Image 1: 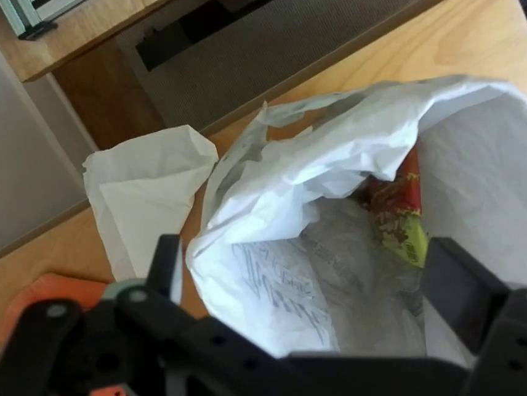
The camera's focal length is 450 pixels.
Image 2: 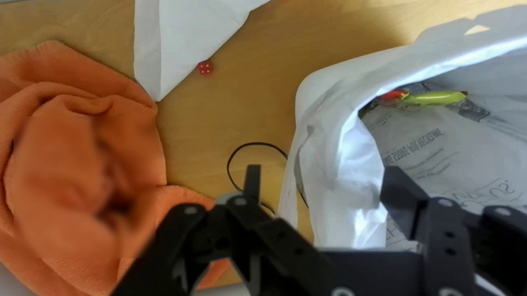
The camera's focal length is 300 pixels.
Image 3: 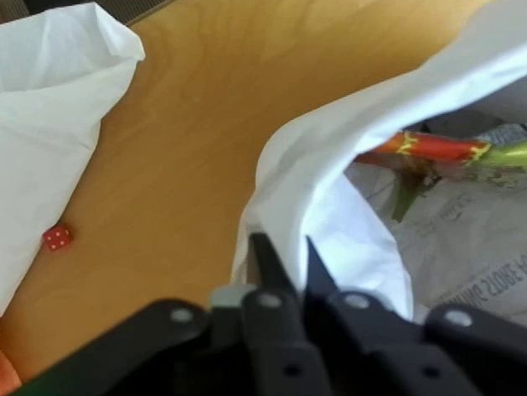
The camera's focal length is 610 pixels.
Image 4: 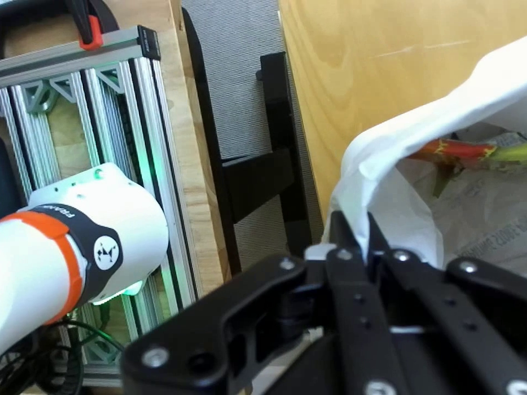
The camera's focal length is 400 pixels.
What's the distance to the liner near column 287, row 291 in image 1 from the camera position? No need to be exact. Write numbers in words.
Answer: thirty-nine centimetres
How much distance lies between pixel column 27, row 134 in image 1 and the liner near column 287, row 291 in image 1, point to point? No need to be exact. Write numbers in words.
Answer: ninety-one centimetres
